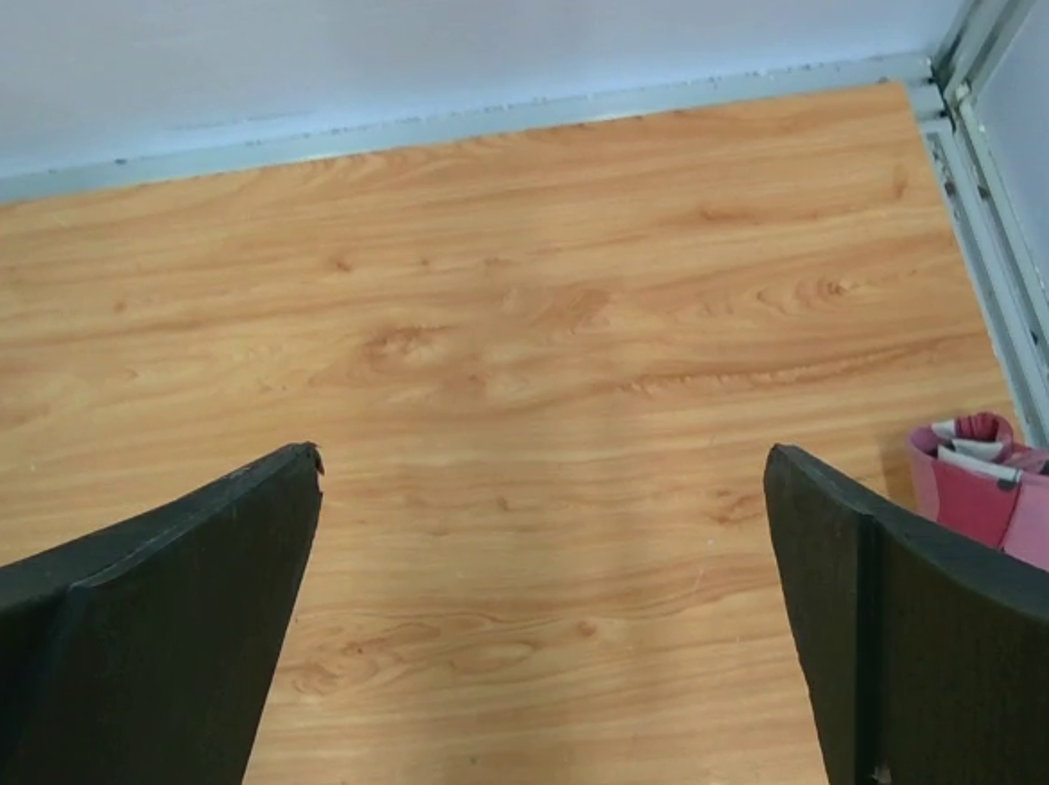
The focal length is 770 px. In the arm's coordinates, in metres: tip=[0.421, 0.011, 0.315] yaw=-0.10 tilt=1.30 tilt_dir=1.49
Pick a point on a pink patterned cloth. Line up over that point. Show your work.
Pink patterned cloth: at (1028, 504)
Spot straight below the gripper: (595, 625)
Offset right in the picture ≈ 0.194 m
Offset up in the picture ≈ 0.040 m
Picture right, in the arm's axes = (cos(yaw), sin(yaw)) = (cos(-0.10), sin(-0.10)) = (0.995, -0.100)
Picture up, in the arm's axes = (-sin(yaw), cos(yaw)) = (0.100, 0.995)
Move = offset right × picture right + offset up × picture up = 0.194 × (0.995, -0.100) + 0.040 × (0.100, 0.995) = (0.197, 0.020) m
New position = tip + move = (0.421, 0.011) + (0.197, 0.020) = (0.618, 0.031) m
Length of the move = √(0.197² + 0.020²) = 0.198 m
Lined up before moving (within 0.02 m)? 0.198 ≥ 0.02, so no
